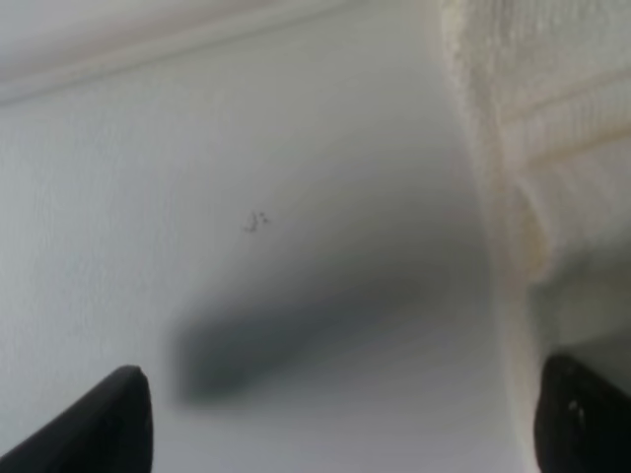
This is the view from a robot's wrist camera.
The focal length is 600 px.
Seen from the camera, the spot at (352, 293) lies at a depth of 4.6 inches.
Of the spot at (363, 452) and the spot at (397, 29), the more distant from the viewpoint is the spot at (363, 452).
The distance from the camera to the spot at (81, 218) comes out to 4.4 inches.
